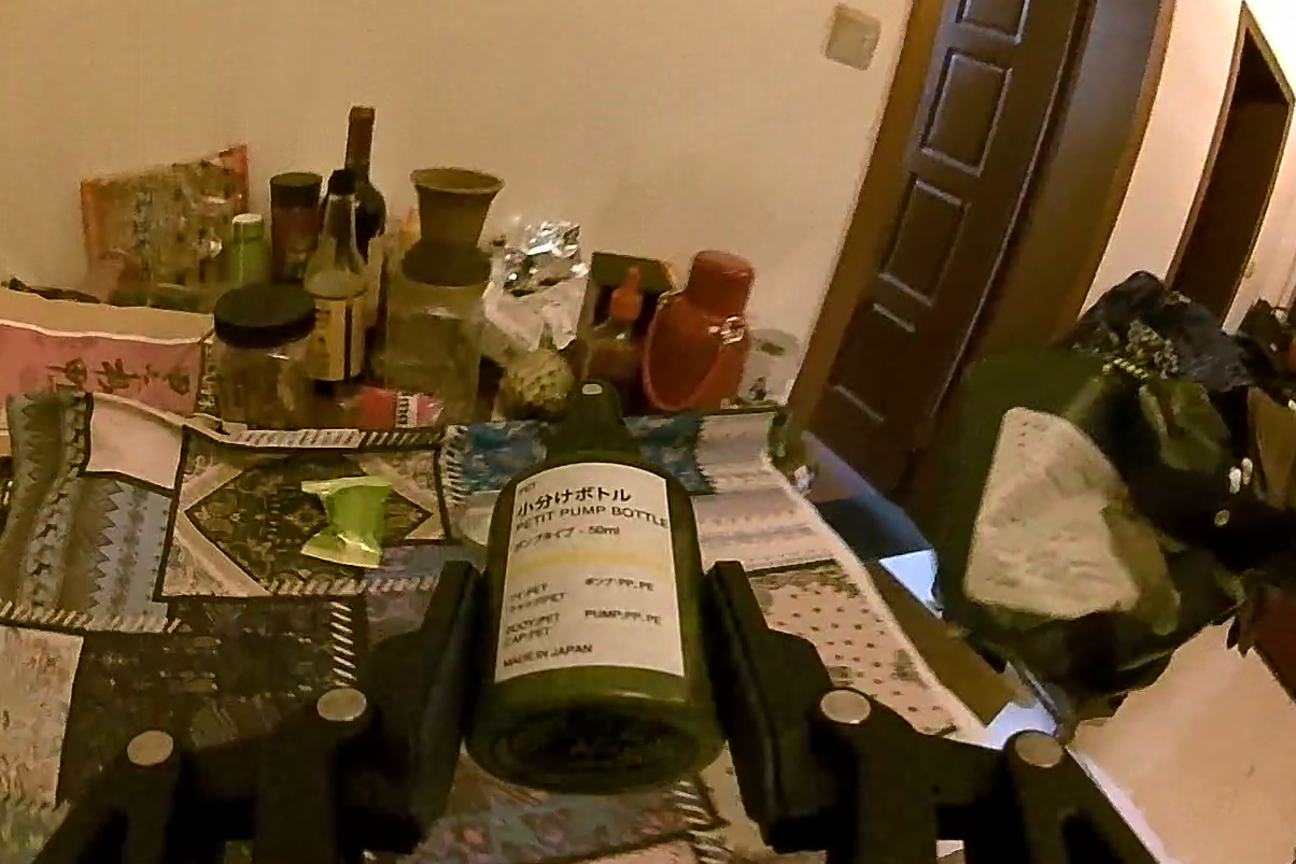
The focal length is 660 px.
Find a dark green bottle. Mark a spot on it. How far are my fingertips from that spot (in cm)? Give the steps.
Where the fingertips would meet: pixel (593, 586), depth ≈ 13.1 cm
Dark green bottle: pixel (596, 699), depth ≈ 8.2 cm
Forward = object depth - fingertip depth = 8.2 - 13.1 = -4.9 cm
Right of the fingertips ≈ 0.0 cm
Down from the fingertips ≈ 0.3 cm
Straight-line distance = sqrt(forward^2 + right^2 + down^2) = sqrt((-4.9)^2 + 0.0^2 + 0.3^2) = 4.9 cm
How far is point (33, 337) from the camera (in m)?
0.45
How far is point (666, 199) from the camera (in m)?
0.90
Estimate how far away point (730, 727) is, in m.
0.09
